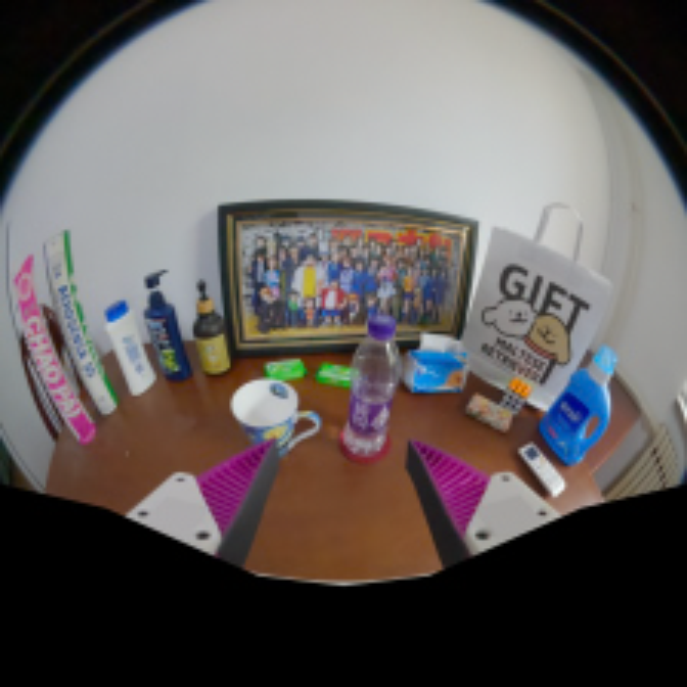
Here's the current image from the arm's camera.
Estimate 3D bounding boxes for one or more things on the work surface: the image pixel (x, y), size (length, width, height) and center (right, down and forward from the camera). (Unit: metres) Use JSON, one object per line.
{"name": "plastic bottle with purple cap", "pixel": [375, 363], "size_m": [0.068, 0.032, 0.234], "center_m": [0.037, 0.085, 0.343]}
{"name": "white blue mug", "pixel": [268, 409], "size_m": [0.109, 0.094, 0.109], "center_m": [-0.103, 0.120, 0.385]}
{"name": "green small packet", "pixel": [338, 375], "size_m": [0.065, 0.036, 0.026], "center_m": [-0.020, 0.069, 0.547]}

